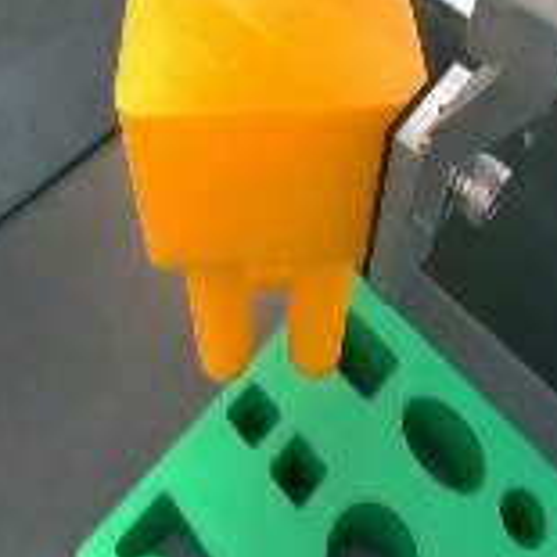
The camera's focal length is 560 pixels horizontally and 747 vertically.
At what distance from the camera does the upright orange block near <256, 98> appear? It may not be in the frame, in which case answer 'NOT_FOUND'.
Approximately 11.3 centimeters.

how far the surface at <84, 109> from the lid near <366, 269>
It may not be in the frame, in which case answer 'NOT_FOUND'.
NOT_FOUND

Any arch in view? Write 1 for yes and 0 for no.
0

